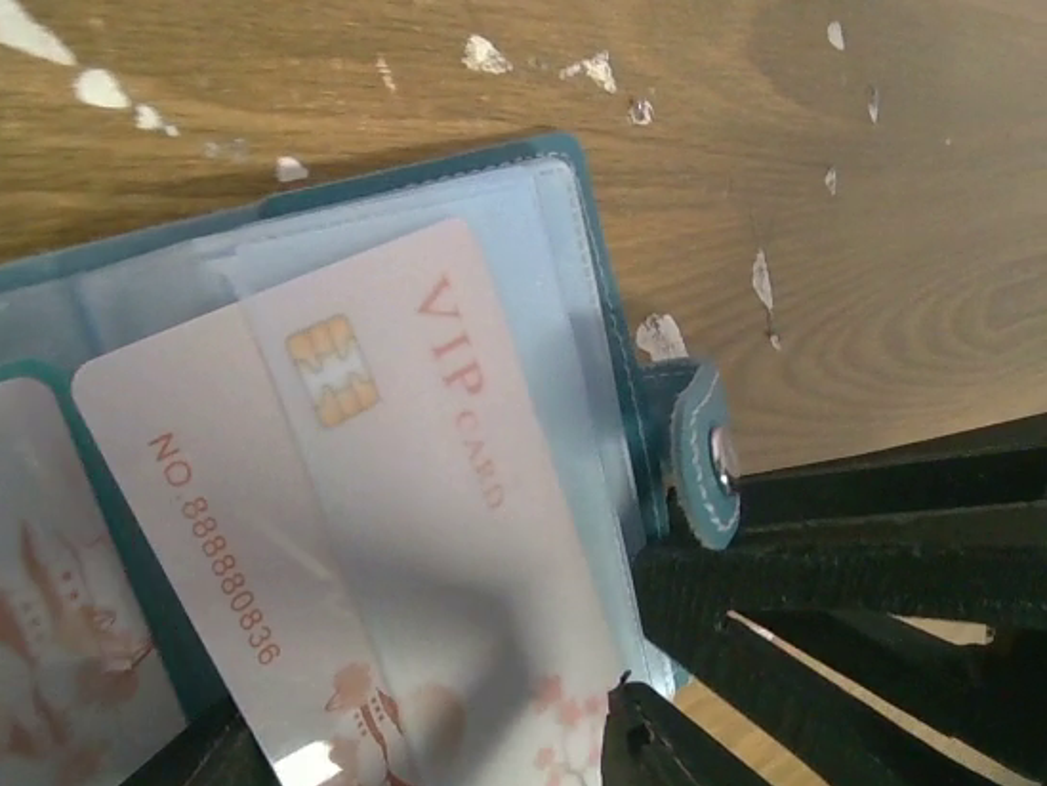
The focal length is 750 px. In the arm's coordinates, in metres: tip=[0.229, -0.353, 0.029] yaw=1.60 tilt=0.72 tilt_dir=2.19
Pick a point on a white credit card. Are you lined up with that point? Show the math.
White credit card: pixel (325, 449)
Where the gripper would land if lowered vertically: (439, 734)
Gap right in the image ≈ -0.016 m
Gap up in the image ≈ 0.037 m
Image right, in the arm's axes = (cos(yaw), sin(yaw)) = (cos(1.60), sin(1.60)) = (-0.029, 1.000)
Image up, in the arm's axes = (-sin(yaw), cos(yaw)) = (-1.000, -0.029)
Move = gap right · image right + gap up · image up = -0.016 · (-0.029, 1.000) + 0.037 · (-1.000, -0.029) = (-0.037, -0.017) m
Target = tip + move = (0.229, -0.353) + (-0.037, -0.017) = (0.192, -0.370) m
Length of the move = √((-0.037)² + (-0.017)²) = 0.041 m
Lined up (within 0.02 m)? 0.041 ≥ 0.02, so no
